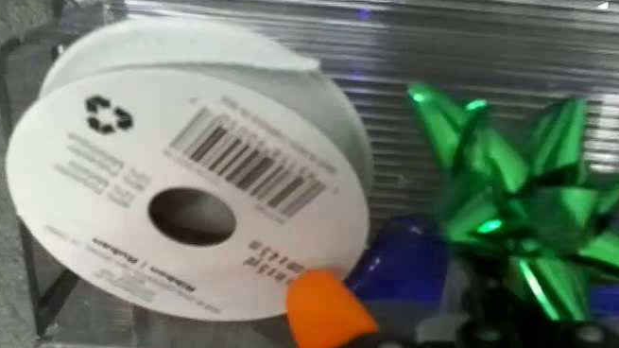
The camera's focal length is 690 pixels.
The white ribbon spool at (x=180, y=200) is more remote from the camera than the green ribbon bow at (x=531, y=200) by 2.5 cm.
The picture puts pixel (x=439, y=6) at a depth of 20.4 cm.
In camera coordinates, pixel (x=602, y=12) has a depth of 20.0 cm.
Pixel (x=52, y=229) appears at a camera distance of 16.6 cm.
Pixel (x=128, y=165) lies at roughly 15.0 cm from the camera.
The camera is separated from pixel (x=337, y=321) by 14.1 cm.
